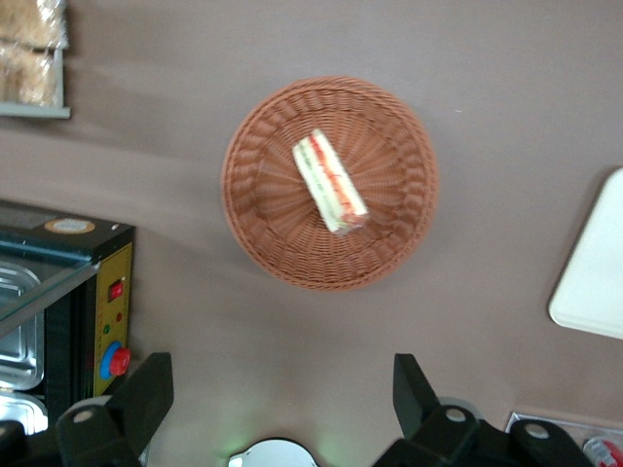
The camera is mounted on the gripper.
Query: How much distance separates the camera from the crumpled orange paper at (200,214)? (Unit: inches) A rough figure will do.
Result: I can't answer that: there isn't a crumpled orange paper in the photo.
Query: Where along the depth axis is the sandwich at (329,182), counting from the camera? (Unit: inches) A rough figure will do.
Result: I'd say 19 inches.
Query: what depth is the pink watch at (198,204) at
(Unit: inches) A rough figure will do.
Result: The camera can't see the pink watch from here.
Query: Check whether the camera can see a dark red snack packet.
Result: no
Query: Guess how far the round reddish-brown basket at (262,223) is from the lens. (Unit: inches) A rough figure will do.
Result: 22 inches or so.
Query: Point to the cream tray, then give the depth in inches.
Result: (593,282), 23 inches
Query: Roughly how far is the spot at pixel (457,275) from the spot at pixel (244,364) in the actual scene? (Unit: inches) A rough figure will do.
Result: My estimate is 15 inches.
